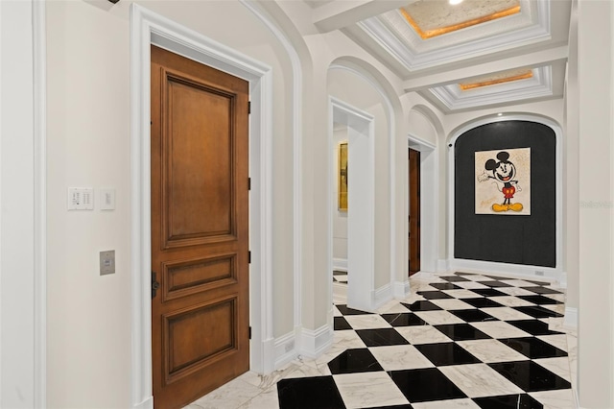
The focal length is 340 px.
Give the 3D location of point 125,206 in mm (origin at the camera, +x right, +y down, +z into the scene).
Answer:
(-978, 13, 1853)

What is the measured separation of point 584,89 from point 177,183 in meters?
2.46

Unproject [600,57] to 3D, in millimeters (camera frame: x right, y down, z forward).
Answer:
(1603, -806, 1885)

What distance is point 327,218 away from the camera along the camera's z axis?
3283 mm

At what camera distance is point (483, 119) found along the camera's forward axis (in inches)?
256

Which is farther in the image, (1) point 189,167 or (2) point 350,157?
(2) point 350,157

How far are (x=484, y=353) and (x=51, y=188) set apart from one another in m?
3.42

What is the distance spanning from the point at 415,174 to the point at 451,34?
294cm

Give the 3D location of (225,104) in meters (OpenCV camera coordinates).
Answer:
(-0.60, -0.74, 2.54)

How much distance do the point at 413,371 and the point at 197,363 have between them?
1.67 m

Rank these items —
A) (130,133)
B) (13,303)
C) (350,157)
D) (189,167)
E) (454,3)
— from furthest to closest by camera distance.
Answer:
(350,157) → (454,3) → (189,167) → (130,133) → (13,303)

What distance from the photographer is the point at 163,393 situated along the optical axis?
83.5 inches

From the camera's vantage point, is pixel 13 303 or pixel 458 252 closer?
pixel 13 303

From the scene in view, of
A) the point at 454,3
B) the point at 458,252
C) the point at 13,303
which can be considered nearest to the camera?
the point at 13,303

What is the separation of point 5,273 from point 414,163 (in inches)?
245

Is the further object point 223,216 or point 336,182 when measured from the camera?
point 336,182

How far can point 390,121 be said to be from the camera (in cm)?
467

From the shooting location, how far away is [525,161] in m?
6.13

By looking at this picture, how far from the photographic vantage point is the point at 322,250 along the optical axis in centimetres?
318

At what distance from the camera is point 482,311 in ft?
13.8

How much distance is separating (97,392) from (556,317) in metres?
4.57

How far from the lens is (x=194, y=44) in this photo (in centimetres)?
217

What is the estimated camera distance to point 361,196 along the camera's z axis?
4281 mm
